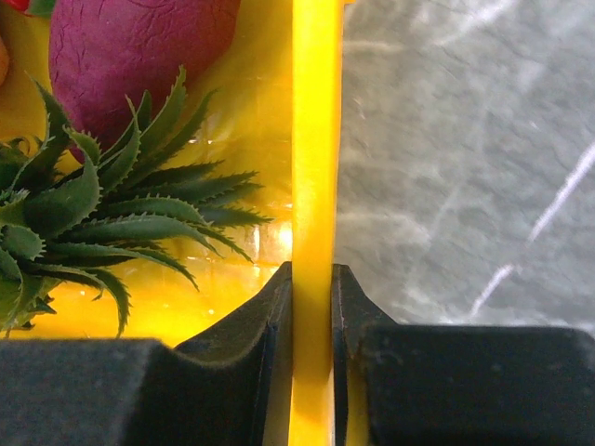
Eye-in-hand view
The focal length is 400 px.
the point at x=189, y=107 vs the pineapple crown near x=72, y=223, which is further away The point at x=189, y=107 is deeper.
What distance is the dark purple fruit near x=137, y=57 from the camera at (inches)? It's about 5.5 in away.
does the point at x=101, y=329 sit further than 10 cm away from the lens Yep.
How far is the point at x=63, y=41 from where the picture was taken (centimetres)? I'd say 14.3 cm.
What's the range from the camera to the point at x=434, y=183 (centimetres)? 16.2 cm from the camera.
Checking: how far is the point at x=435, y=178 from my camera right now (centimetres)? Close to 16.1 cm.
